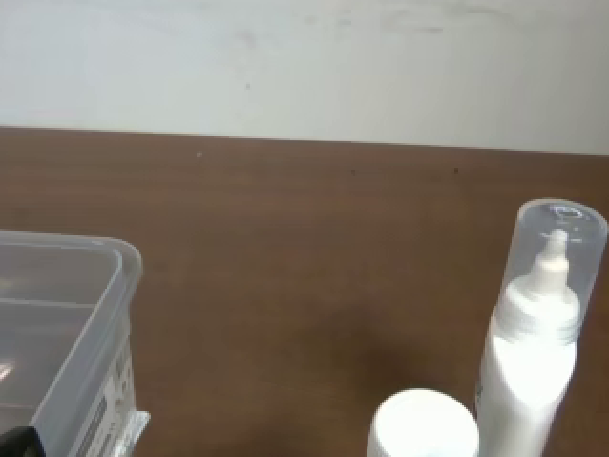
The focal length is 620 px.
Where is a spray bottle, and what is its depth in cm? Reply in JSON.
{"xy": [562, 232], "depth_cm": 20.6}
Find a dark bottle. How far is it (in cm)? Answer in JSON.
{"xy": [424, 433], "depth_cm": 16.6}
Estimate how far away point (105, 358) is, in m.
0.227
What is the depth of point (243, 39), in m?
0.570
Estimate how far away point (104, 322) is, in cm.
22.5
